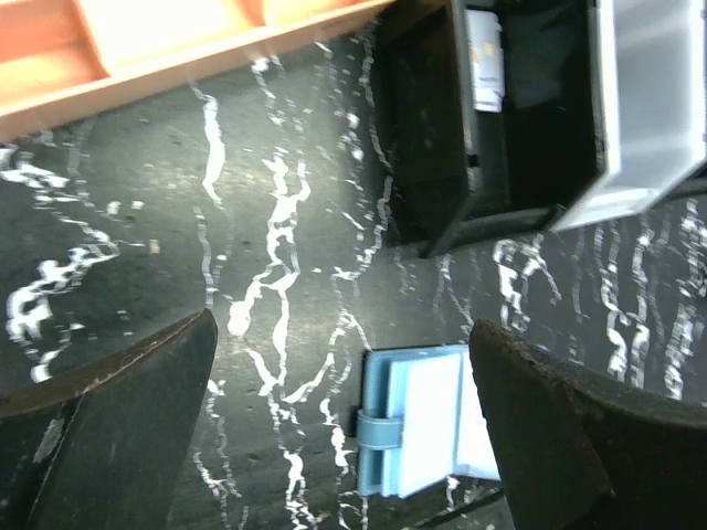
Determine the additional camera distance of the spot at pixel (695, 310) over the spot at pixel (361, 477).
[A] 187 mm
[B] 120 mm
=> [A]
Determine the additional camera distance of the spot at pixel (539, 149) over the spot at pixel (602, 445).
[A] 638 mm
[B] 1029 mm
[C] 245 mm
[D] 396 mm
=> [C]
Estimate the camera's range to the spot at pixel (334, 271).
[A] 194 mm
[B] 287 mm
=> [B]
